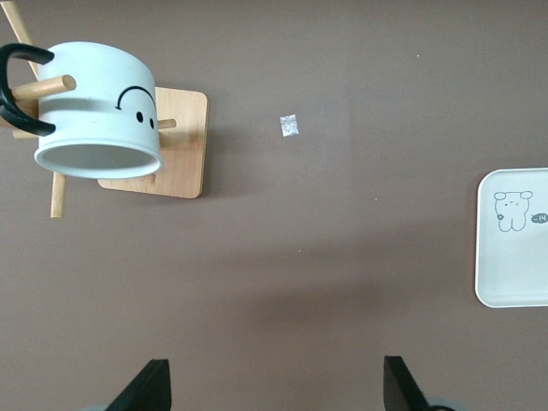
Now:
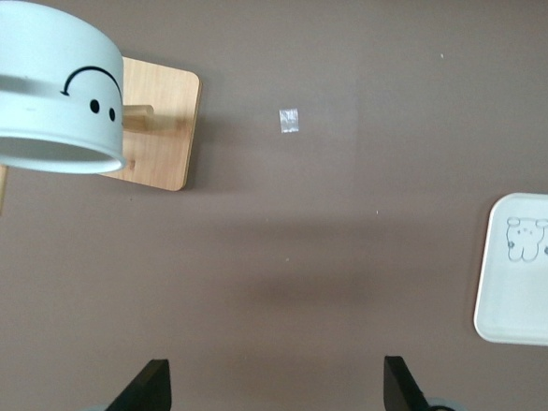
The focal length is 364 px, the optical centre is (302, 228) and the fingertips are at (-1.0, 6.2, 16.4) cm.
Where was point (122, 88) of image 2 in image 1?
[156, 104]
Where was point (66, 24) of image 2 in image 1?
[115, 55]
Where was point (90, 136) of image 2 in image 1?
[138, 140]
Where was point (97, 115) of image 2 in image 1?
[142, 124]
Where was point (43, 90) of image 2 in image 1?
[102, 106]
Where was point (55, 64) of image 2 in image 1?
[109, 86]
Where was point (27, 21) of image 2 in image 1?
[85, 55]
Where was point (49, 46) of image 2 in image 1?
[104, 73]
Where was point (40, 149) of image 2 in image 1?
[97, 157]
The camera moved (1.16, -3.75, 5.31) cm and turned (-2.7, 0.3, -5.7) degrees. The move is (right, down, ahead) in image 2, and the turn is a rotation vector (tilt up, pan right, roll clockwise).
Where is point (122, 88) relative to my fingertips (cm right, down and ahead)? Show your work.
In image 1: (156, 104)
Lens distortion: small
Corrected for the turn = (156, 104) rotated by (2.7, -0.3, 5.7) degrees = (165, 70)
Parallax in x = 165 - 122 = 43 px
Pixels from centre = 165 - 302 = -137 px
Depth = (focal length * move right - pixels from centre * move ahead) / parallax = (364 * 1.16 - (-137) * 5.31) / 43 = (422.24 - (-727.47)) / 43 = 1149.71 / 43 = 26.7 cm
Right of the camera: about -13.3 cm
Down from the camera: about -10.4 cm
From the fingertips = (right, down, depth) - fingertips = (-13.3, -10.4, 26.7) - (-1.0, 6.2, 16.4) = (-12.3, -16.6, 10.3) cm
Between the fingers? no
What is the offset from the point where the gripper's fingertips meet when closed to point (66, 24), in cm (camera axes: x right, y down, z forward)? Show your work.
In image 1: (115, 55)
Lens distortion: small
Corrected for the turn = (115, 55) rotated by (2.7, -0.3, 5.7) degrees = (127, 14)
Parallax in x = 127 - 66 = 61 px
Pixels from centre = 127 - 302 = -175 px
Depth = (focal length * move right - pixels from centre * move ahead) / parallax = (364 * 1.16 - (-175) * 5.31) / 61 = (422.24 - (-929.25)) / 61 = 1351.49 / 61 = 22.2 cm
Right of the camera: about -14.6 cm
Down from the camera: about -12.6 cm
From the fingertips = (right, down, depth) - fingertips = (-14.6, -12.6, 22.2) - (-1.0, 6.2, 16.4) = (-13.6, -18.8, 5.8) cm
Between the fingers? no
